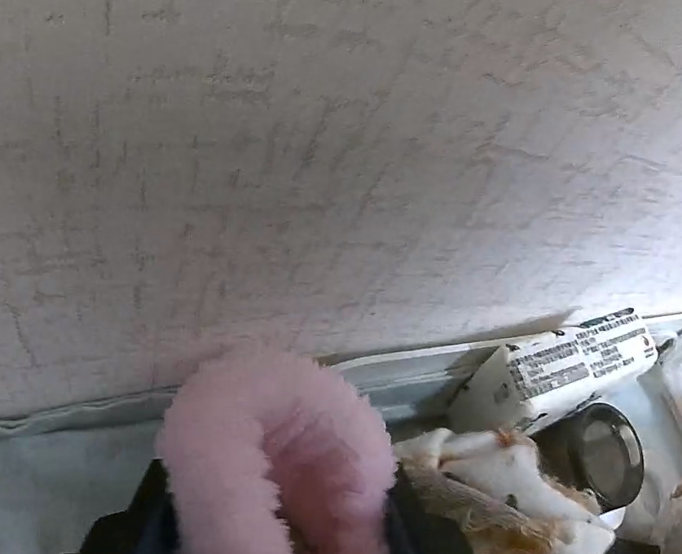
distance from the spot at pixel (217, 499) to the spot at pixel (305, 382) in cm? 3 centimetres.
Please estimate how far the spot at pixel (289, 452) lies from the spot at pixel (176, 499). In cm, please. 3 centimetres.
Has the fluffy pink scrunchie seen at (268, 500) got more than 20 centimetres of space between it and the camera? No.
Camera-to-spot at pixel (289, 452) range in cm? 10 centimetres.
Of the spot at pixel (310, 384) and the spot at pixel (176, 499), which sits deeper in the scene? The spot at pixel (310, 384).
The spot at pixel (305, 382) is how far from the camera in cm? 11 centimetres.
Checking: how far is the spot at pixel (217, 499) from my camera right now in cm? 9 centimetres.
